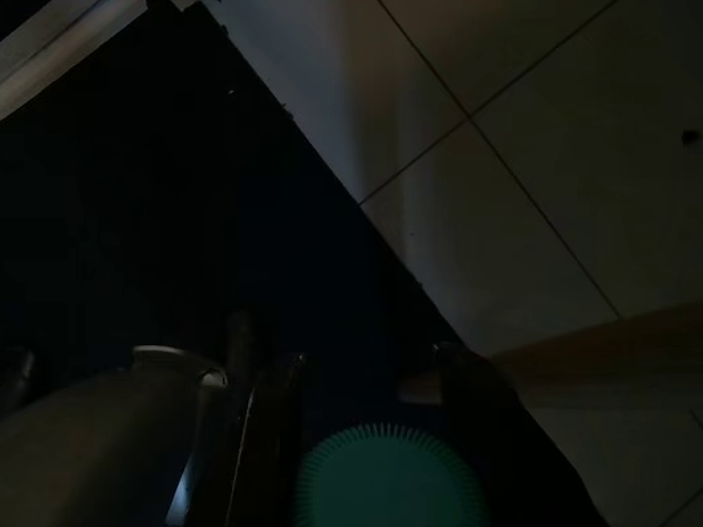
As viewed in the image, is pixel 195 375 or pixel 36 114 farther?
pixel 36 114

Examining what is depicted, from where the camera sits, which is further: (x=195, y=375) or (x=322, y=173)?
(x=322, y=173)

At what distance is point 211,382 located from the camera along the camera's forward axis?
0.810 ft

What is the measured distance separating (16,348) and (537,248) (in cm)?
65.3

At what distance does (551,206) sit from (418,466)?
68.4 centimetres

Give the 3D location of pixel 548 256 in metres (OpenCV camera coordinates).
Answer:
(0.254, -0.008, 0.709)

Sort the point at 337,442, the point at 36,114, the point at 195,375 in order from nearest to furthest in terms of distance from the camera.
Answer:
1. the point at 337,442
2. the point at 195,375
3. the point at 36,114

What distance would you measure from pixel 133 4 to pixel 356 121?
0.29 metres

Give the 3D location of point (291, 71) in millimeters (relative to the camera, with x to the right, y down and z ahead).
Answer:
(-72, -227, 633)

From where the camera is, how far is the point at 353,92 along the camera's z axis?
646 millimetres

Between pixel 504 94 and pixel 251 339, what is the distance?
1.419ft

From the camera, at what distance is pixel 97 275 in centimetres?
61.3

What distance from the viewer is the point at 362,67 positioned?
647mm

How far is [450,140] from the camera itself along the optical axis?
672mm

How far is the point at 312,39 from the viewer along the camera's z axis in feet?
2.08

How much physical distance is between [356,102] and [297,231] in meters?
0.17

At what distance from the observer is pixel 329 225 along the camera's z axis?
0.66m

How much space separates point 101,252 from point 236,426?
0.60 m

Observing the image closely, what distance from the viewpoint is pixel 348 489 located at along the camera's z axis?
0.07m

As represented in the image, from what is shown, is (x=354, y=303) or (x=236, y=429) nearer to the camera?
(x=236, y=429)

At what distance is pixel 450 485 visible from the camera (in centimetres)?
7.4

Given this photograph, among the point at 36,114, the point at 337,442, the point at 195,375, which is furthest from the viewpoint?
the point at 36,114

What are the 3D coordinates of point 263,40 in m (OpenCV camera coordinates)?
(-0.104, -0.260, 0.625)
